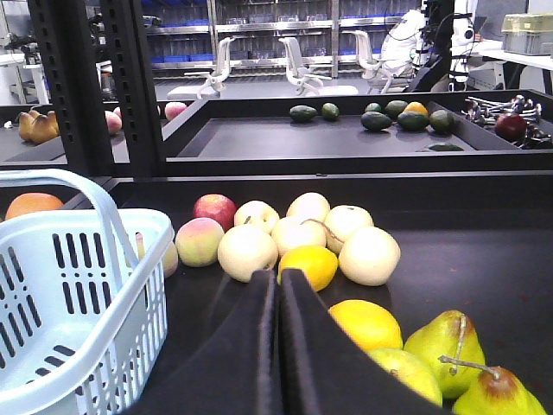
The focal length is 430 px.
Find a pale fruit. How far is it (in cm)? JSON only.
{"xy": [371, 252], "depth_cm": 56.6}
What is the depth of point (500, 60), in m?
2.53
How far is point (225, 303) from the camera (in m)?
0.57
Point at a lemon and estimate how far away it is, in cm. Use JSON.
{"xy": [317, 261], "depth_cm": 56.8}
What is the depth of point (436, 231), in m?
0.73
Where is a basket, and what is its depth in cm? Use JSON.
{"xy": [83, 317], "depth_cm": 53.6}
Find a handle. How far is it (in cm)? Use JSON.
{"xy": [104, 205], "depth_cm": 33.1}
